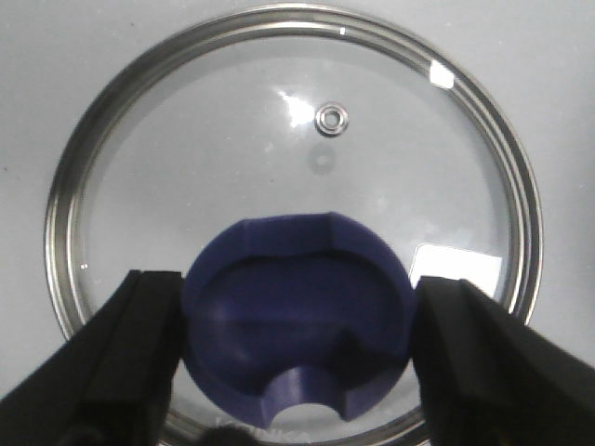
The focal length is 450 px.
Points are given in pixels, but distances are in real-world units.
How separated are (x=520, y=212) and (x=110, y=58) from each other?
0.507 feet

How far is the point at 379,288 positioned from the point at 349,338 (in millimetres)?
15

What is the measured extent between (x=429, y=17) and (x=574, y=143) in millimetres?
70

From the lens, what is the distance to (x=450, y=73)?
16.1 cm

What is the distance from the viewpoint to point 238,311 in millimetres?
115

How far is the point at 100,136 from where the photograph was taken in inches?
6.38

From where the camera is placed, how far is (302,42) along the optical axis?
0.519 ft

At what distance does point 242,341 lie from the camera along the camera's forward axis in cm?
11.6

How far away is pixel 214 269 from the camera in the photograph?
0.110 m

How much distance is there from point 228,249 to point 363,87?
0.084 meters

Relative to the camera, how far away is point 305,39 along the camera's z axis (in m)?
0.158

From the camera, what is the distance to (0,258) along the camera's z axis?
0.562 feet

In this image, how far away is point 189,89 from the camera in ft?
0.528

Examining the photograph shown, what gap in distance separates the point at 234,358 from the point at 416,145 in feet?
0.321

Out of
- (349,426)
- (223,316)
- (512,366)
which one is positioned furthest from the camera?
(349,426)

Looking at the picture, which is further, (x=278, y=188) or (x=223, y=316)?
(x=278, y=188)

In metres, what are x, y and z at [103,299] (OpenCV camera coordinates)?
(-0.074, 0.037, 0.175)

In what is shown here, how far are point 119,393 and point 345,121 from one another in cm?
11.8

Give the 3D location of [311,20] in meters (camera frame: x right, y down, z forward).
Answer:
(0.005, -0.062, 0.157)

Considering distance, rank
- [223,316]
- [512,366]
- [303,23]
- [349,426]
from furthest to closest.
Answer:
[349,426] → [303,23] → [223,316] → [512,366]

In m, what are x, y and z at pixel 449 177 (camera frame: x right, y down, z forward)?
(0.056, -0.009, 0.168)

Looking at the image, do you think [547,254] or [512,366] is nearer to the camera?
[512,366]

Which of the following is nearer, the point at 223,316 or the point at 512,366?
the point at 512,366
